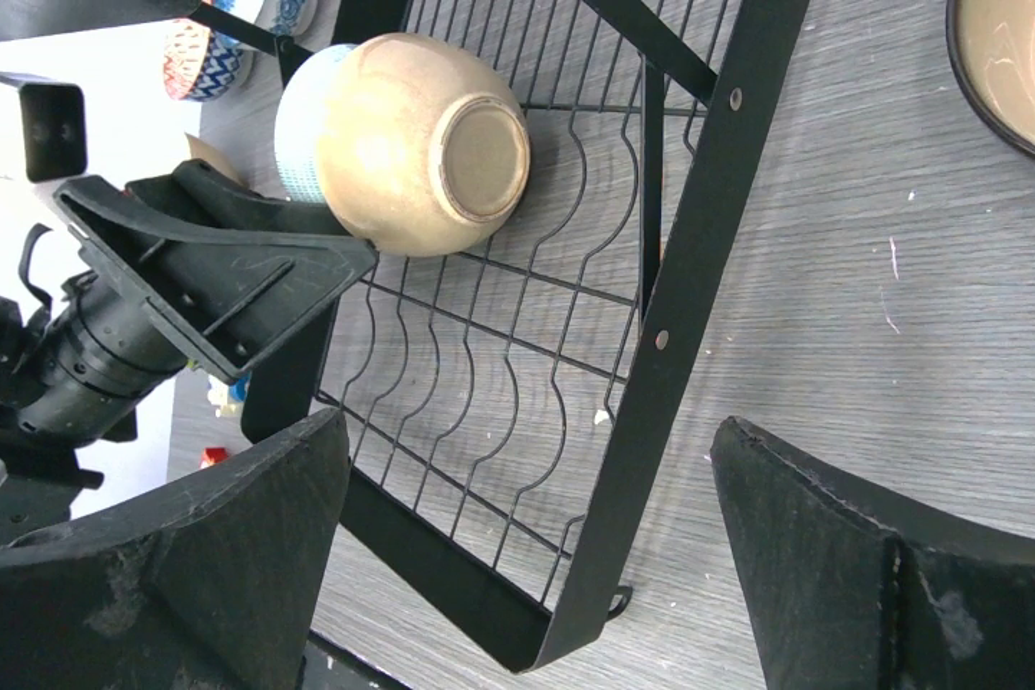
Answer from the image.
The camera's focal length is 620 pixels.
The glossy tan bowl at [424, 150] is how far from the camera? 0.276m.
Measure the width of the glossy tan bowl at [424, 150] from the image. 0.097m.
